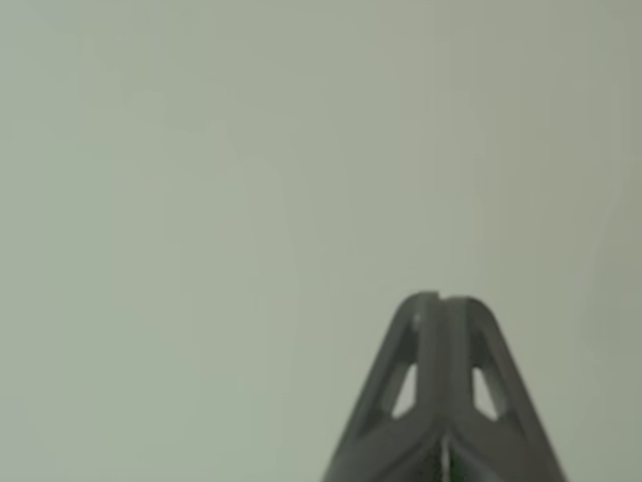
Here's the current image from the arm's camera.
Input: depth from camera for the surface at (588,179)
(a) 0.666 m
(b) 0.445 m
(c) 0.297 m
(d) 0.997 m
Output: a
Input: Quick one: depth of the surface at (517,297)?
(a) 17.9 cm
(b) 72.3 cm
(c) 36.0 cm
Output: b
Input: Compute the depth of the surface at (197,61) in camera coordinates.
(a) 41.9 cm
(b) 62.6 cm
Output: b
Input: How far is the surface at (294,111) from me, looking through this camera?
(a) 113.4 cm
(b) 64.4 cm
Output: b
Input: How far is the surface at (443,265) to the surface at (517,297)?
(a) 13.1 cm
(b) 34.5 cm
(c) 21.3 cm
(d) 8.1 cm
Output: d
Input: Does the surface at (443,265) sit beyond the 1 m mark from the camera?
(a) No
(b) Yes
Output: a
